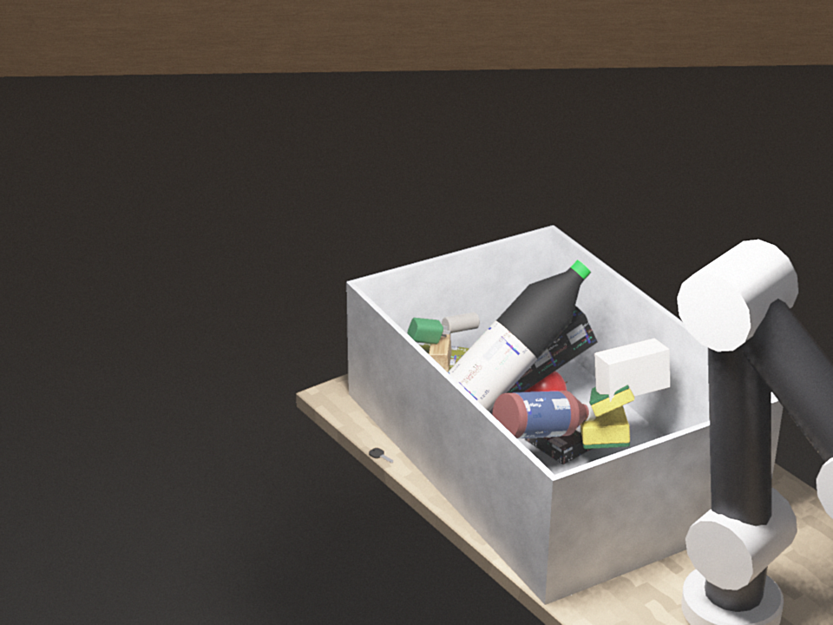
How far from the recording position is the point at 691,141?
542.3 centimetres

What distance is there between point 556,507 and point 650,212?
9.571 feet

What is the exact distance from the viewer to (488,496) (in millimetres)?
2325

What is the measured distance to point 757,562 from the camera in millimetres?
2116

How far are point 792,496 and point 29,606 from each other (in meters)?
1.732

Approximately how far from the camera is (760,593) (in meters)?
2.195

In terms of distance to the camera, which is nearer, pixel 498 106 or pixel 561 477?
pixel 561 477

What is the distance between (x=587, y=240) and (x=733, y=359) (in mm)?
2823

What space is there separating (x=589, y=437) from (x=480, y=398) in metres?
0.186

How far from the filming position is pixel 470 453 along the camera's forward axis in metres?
2.342

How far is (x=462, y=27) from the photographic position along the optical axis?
5849 millimetres

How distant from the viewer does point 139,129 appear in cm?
547.1

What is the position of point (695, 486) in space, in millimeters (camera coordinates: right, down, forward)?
(401, 250, 2302)

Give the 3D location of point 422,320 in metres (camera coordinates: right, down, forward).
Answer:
(0.009, 0.013, 2.550)

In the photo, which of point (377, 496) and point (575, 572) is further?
point (377, 496)

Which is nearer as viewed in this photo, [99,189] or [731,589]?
[731,589]

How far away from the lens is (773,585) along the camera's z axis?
224.2cm

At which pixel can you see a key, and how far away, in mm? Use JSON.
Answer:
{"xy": [379, 454], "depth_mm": 2551}
